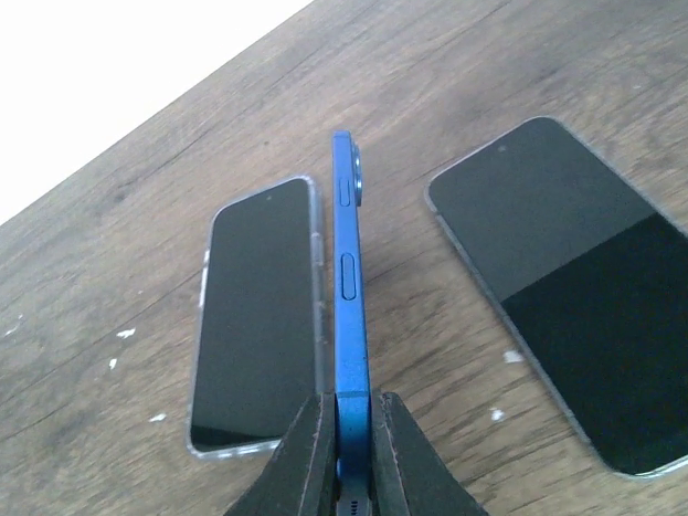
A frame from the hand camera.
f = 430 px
Query: Please report the distance between the lens and the surface at <228, 367>.
(1) 8.4 inches
(2) 12.1 inches
(3) 5.8 inches
(4) 4.0 inches
Result: (1)
Query: Say how much deeper the surface at <358, 133> sits than the surface at <518, 113>.
(1) 1.0 inches
(2) 1.9 inches
Result: (2)
Query: Please report the distance between the lens and the surface at <557, 457>.
(1) 3.7 inches
(2) 2.5 inches
(3) 5.7 inches
Result: (3)
Query: distance camera the surface at <133, 490>
(1) 17.5 inches
(2) 8.4 inches
Result: (2)
